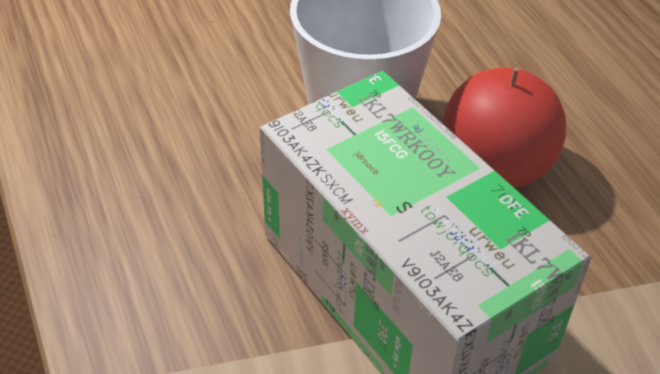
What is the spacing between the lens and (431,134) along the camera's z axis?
399 mm

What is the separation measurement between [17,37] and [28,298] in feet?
0.636

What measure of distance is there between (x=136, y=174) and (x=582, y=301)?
23.1 centimetres

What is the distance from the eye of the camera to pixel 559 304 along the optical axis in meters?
0.368

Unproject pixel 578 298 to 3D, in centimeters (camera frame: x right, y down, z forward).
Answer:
(11.5, 5.1, 43.3)

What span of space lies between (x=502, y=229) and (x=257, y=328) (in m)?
0.124

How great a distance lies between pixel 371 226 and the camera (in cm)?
36.4

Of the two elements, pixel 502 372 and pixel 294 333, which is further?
pixel 294 333

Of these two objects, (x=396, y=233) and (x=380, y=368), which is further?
(x=380, y=368)

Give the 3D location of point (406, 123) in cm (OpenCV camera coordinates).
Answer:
(3.3, -2.7, 40.3)

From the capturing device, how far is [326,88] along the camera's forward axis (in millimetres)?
459

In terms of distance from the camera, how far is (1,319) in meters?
1.242

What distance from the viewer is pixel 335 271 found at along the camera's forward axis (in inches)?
15.69

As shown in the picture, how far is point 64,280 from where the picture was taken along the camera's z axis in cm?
43.7

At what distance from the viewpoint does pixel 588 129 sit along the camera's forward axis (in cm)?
51.2

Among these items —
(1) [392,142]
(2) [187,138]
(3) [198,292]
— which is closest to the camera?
(1) [392,142]

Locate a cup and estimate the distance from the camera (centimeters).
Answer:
(363, 37), 50.4 centimeters

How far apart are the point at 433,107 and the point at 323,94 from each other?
0.083 meters
